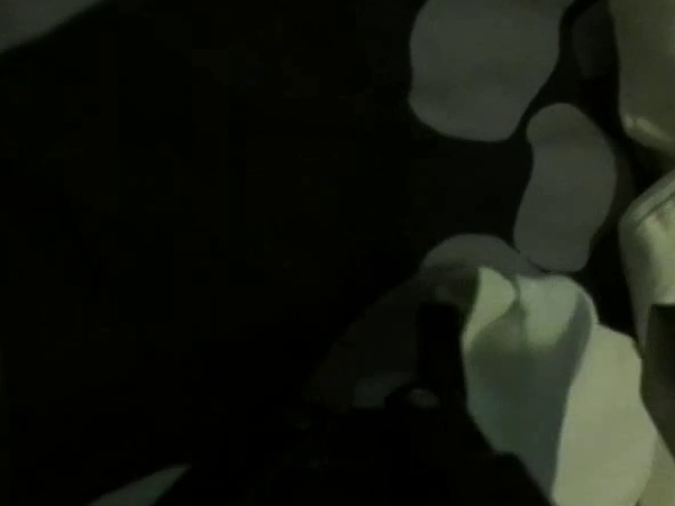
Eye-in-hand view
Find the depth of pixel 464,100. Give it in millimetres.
188 mm.
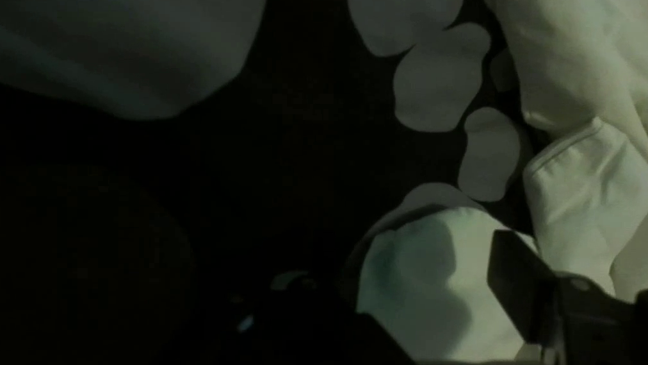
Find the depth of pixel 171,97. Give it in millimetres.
127 mm.
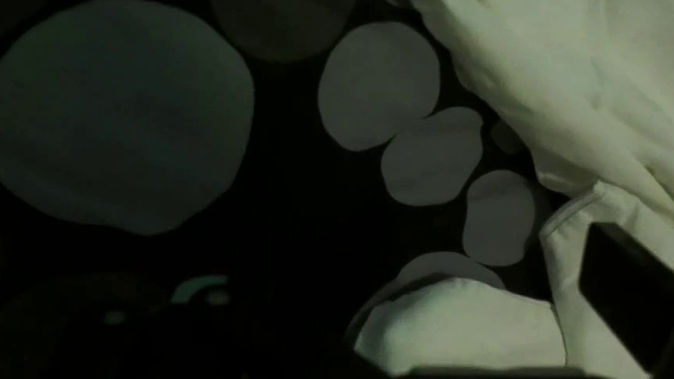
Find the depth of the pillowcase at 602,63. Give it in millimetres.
263 mm.
